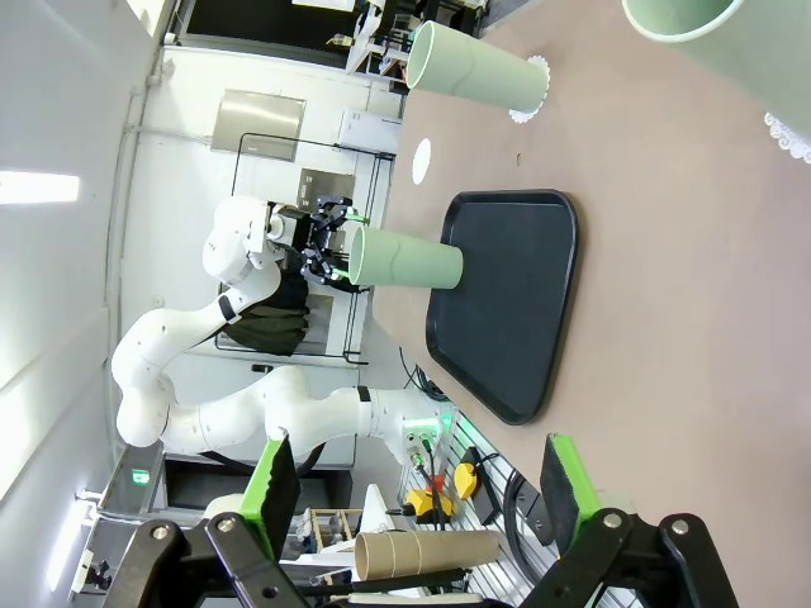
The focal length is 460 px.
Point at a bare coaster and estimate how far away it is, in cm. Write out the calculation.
Pixel: (422, 157)
Edge pixels: (415, 184), (426, 138)
Apparent size = √((426 − 415)² + (184 − 138)²) = 47 px
Real size ≈ 9.9 cm
Depth = focal length × real size ÷ apparent size = 460 × 9.9 ÷ 47 = 96.9 cm
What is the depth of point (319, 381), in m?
4.550
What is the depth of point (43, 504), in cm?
243.1
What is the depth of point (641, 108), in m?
0.351
